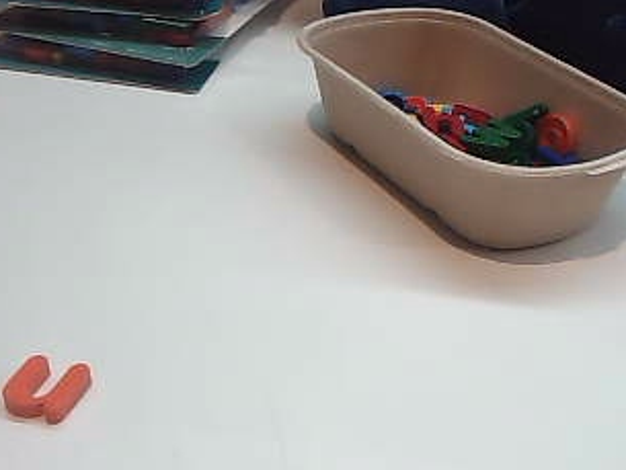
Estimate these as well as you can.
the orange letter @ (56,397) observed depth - 307 millimetres
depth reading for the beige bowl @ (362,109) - 431 millimetres
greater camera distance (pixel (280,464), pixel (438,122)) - Pixel (438,122)
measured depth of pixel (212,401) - 315 millimetres
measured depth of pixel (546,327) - 355 millimetres
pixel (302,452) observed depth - 295 millimetres
